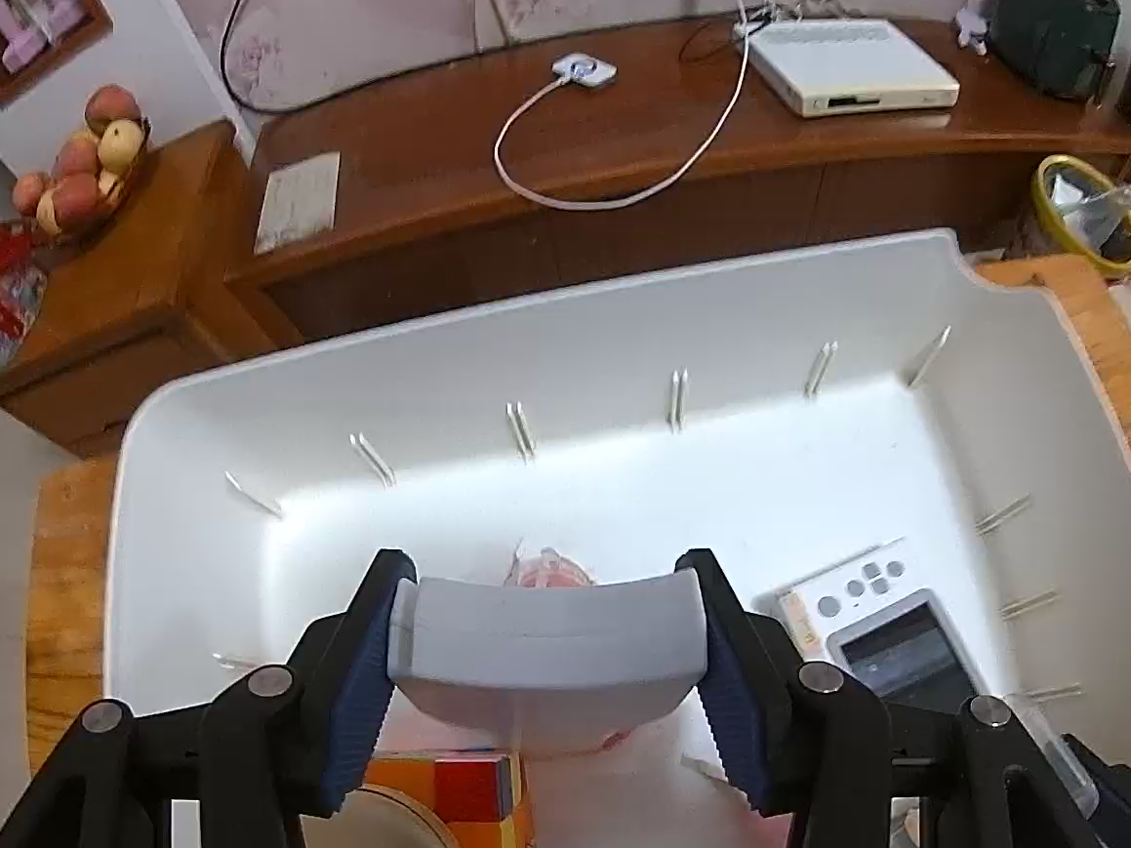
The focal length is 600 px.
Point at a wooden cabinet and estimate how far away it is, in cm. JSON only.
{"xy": [636, 127], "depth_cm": 74.1}
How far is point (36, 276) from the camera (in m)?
0.627
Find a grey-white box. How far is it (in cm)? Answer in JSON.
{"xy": [547, 650], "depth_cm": 9.0}
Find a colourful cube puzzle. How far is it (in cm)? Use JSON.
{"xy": [490, 811], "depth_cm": 13.0}
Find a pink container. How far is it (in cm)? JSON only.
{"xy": [553, 573], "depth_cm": 19.3}
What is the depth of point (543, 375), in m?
0.192
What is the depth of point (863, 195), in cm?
78.7
